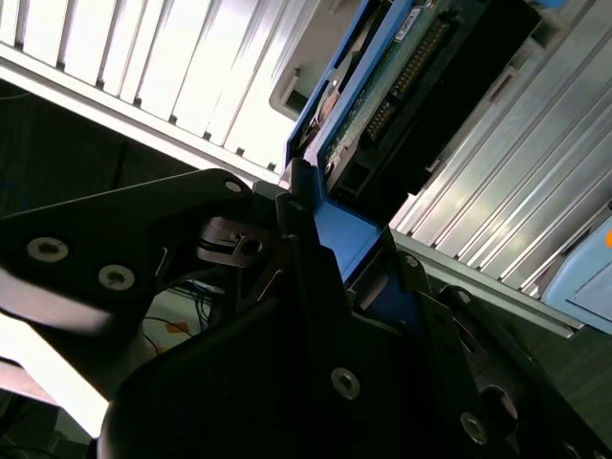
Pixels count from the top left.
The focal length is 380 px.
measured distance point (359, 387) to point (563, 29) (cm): 40.6
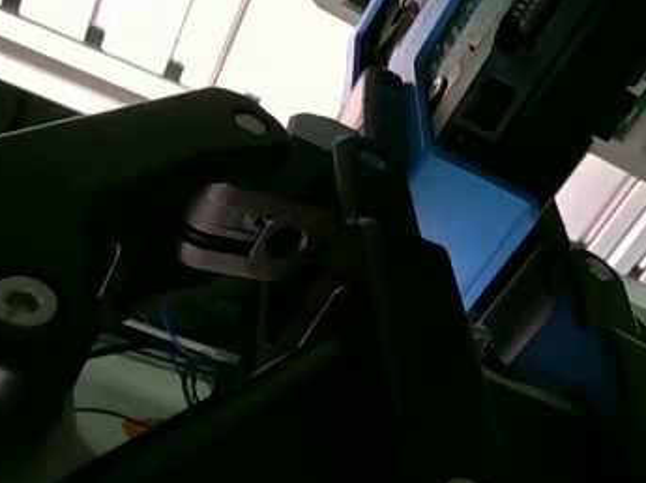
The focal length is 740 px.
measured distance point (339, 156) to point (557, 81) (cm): 3.9
